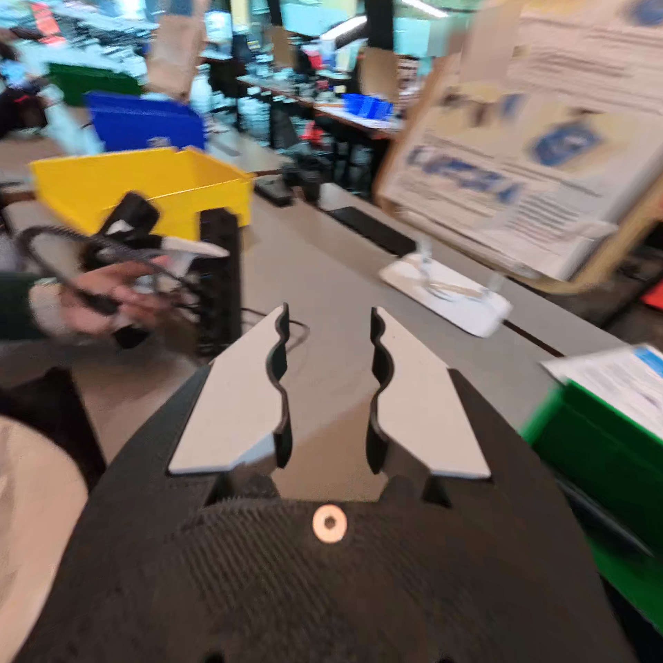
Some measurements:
Prompt: If I'm looking through this camera, how far away is the surface at (572, 342)? I need it in centimetres.
Response: 50.4 centimeters

Prompt: How much is the distance from the surface at (346, 115) to the surface at (572, 342)? I need it in centimetres.
Response: 218.5 centimeters

Prompt: What is the distance between the surface at (423, 532) and the surface at (188, 201), measured point to point? I need it in centimetres.
Response: 55.4 centimeters

Prompt: I'd like the distance from the camera to the surface at (423, 532). I need it in centimetres.
Response: 4.9 centimeters

Prompt: How far from the camera would you say the surface at (591, 5) is? I need it in centimetres.
Response: 32.6 centimeters

Prompt: Who's closer to the camera, the surface at (346, 115) or the surface at (188, 201)?
Response: The surface at (188, 201)

Prompt: Pick the farther one: the surface at (392, 292) or the surface at (155, 35).
Response: The surface at (155, 35)

